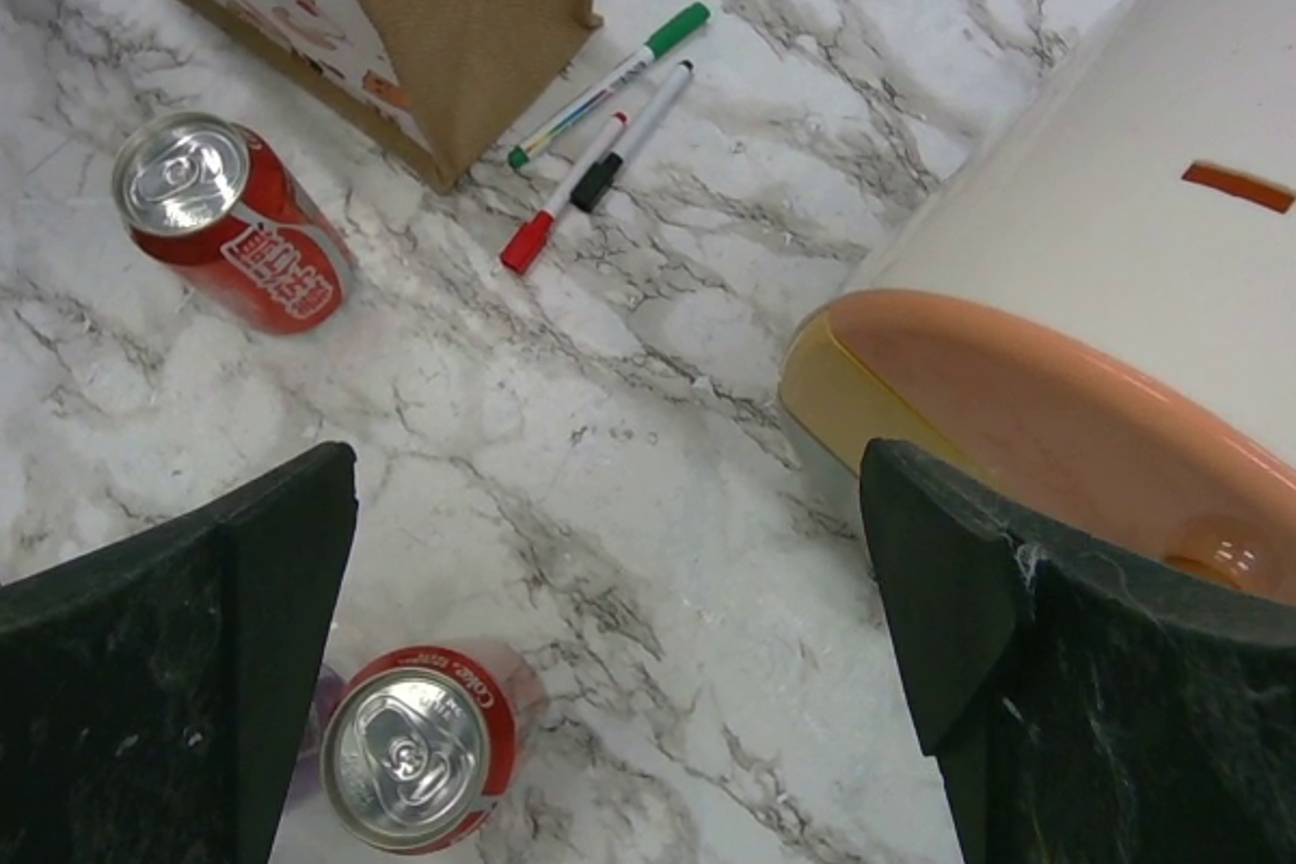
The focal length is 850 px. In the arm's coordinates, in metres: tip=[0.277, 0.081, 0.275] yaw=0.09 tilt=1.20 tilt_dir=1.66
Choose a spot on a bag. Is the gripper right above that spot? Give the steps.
Bag: at (424, 7)
Spot straight below the gripper: (624, 567)
Offset right in the image ≈ -0.082 m
Offset up in the image ≈ 0.221 m
Image right, in the arm's axes = (cos(yaw), sin(yaw)) = (cos(0.09), sin(0.09)) = (0.996, 0.090)
Image up, in the arm's axes = (-sin(yaw), cos(yaw)) = (-0.090, 0.996)
Move = offset right × image right + offset up × image up = -0.082 × (0.996, 0.090) + 0.221 × (-0.090, 0.996) = (-0.102, 0.213) m
New position = tip + move = (0.277, 0.081) + (-0.102, 0.213) = (0.175, 0.294) m
Length of the move = √((-0.102)² + 0.213²) = 0.236 m
Lined up (within 0.02 m)? 0.236 ≥ 0.02, so no
